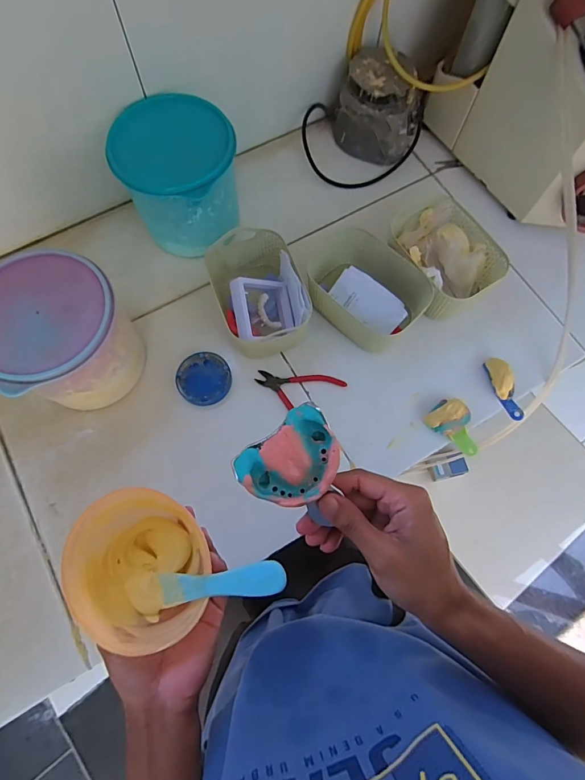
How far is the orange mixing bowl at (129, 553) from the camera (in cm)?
36.5
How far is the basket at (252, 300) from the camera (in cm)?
60.1
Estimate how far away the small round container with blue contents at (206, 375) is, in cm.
60.3
